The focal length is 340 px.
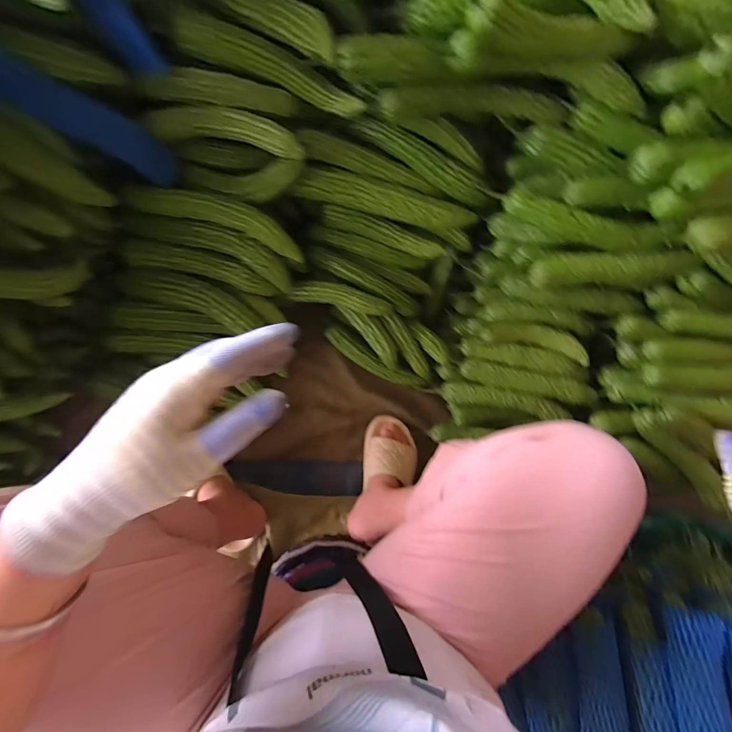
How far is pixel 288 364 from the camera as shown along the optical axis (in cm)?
70.0

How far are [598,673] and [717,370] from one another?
492 mm

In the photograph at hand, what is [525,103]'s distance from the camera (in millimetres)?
510

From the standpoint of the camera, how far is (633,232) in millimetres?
527

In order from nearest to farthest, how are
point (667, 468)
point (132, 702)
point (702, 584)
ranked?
point (132, 702) → point (702, 584) → point (667, 468)

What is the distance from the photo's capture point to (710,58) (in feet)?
1.234

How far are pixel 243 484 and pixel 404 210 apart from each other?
1.876 feet

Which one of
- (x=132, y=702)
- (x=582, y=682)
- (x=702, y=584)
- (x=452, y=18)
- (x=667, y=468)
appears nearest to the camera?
(x=132, y=702)

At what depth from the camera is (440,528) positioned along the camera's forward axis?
1.281 ft

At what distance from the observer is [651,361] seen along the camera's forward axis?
22.48 inches

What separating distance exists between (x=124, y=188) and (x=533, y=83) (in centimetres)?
63.4

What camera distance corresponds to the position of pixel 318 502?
0.688 m

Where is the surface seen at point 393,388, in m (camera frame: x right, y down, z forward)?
(0.058, 0.047, 0.719)

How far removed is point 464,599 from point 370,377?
1.397ft

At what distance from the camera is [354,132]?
1.776ft

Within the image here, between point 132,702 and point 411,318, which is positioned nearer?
point 132,702

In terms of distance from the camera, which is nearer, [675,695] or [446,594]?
[446,594]

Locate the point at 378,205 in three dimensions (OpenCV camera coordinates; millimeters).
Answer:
(20, -265, 568)

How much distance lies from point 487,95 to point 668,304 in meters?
0.441

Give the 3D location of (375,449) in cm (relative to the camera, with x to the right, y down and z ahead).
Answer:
(1.8, 15.9, 66.2)

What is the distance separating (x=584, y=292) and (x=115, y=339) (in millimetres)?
792

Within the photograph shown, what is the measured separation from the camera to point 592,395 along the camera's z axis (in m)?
0.649
